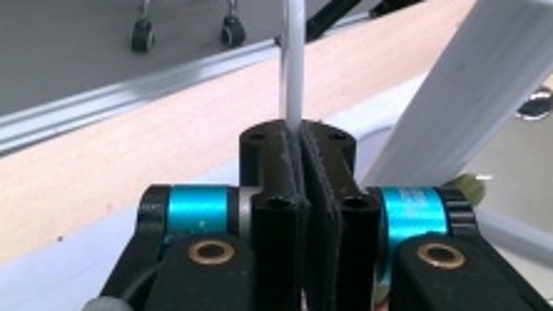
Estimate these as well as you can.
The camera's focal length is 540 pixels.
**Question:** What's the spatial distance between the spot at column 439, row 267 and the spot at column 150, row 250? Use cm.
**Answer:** 4.1

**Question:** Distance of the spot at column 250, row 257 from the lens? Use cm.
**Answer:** 7.1

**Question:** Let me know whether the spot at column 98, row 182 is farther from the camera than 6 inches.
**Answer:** yes

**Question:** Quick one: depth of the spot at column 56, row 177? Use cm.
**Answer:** 35.3

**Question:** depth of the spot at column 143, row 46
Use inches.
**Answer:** 48.9

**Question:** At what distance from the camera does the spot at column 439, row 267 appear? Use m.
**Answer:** 0.071

